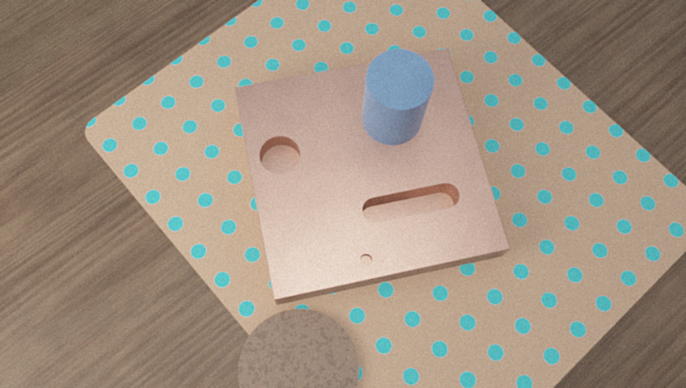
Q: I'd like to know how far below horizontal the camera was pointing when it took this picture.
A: 71°.
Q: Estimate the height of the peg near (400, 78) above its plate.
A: 0.068 m.
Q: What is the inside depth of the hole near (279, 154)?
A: 0.019 m.
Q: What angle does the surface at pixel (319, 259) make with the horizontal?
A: 0°.
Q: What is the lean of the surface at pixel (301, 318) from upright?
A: 90°.
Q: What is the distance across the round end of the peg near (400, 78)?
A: 0.052 m.
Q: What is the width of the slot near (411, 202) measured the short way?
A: 0.022 m.
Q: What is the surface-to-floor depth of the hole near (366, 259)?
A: 0.007 m.
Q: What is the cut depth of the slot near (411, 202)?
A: 0.025 m.
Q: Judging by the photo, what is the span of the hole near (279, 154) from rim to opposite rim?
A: 0.034 m.
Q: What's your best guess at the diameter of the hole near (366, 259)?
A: 0.010 m.
